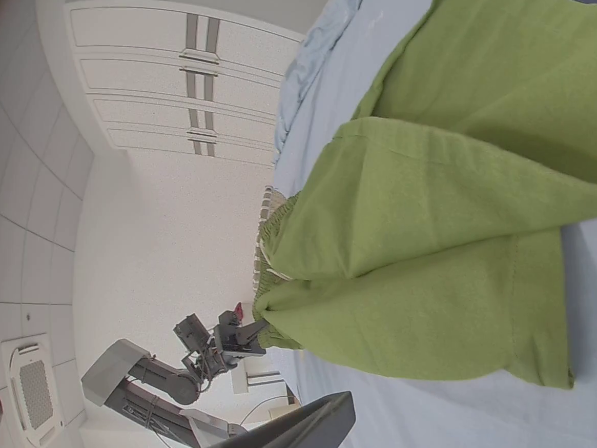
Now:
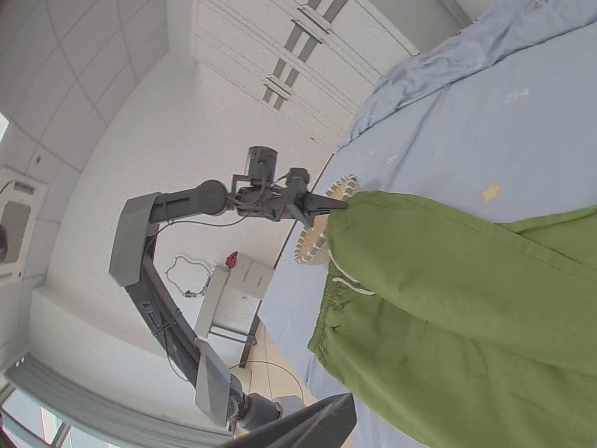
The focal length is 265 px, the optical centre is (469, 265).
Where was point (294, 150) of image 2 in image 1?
[242, 185]
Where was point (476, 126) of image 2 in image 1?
[347, 76]
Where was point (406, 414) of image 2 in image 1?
hidden
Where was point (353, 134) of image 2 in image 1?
[278, 145]
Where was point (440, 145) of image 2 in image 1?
[326, 115]
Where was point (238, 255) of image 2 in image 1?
[241, 305]
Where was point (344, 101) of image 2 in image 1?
[266, 117]
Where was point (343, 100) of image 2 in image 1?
[264, 118]
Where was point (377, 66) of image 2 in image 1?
[278, 69]
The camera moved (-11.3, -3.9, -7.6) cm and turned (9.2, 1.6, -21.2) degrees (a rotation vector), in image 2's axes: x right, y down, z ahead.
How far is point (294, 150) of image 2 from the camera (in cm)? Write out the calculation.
Match in image 1: (242, 185)
Lens distortion: too large to triangulate
Estimated depth: about 233.9 cm
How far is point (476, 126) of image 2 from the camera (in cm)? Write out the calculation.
Match in image 1: (347, 76)
Lens distortion: too large to triangulate
Estimated depth: about 49.3 cm
